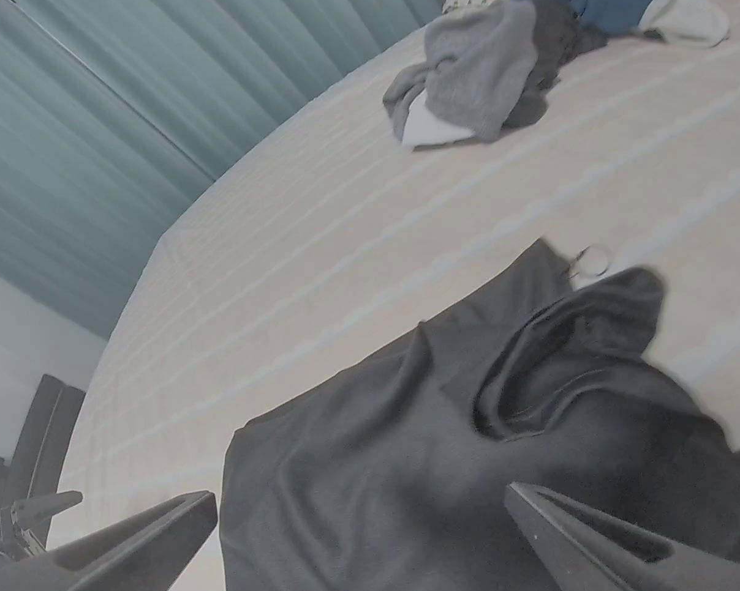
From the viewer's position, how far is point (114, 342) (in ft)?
2.65

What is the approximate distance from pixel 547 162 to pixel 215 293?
0.47 metres

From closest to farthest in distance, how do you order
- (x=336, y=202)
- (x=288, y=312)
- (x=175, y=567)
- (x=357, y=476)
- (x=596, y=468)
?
(x=175, y=567) < (x=596, y=468) < (x=357, y=476) < (x=288, y=312) < (x=336, y=202)

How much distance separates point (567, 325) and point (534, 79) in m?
0.30

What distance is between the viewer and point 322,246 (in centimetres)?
36.5

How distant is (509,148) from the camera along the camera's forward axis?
0.29 meters

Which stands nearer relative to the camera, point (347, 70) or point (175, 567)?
point (175, 567)

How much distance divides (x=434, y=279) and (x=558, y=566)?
203 millimetres

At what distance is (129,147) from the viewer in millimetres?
1232

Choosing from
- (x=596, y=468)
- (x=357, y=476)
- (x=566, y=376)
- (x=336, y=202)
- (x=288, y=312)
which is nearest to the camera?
(x=596, y=468)

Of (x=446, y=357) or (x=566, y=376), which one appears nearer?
(x=566, y=376)

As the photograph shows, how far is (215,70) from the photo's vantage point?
3.735ft

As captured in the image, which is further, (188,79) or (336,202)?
(188,79)

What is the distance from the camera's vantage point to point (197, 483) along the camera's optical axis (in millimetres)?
252

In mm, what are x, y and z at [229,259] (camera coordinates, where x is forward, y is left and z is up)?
(529, 245, 68)

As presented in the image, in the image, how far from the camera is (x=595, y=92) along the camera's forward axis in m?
0.27

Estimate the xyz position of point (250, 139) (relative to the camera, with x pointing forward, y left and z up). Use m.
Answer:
(1.376, 0.551, 0.746)

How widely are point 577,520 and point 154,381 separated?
1.854ft

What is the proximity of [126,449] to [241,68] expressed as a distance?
1461 mm

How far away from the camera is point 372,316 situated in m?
0.26

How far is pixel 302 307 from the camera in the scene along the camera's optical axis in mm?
317

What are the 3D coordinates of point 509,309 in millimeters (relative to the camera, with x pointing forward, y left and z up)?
(178, -82, -7)

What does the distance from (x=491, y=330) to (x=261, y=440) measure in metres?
0.18
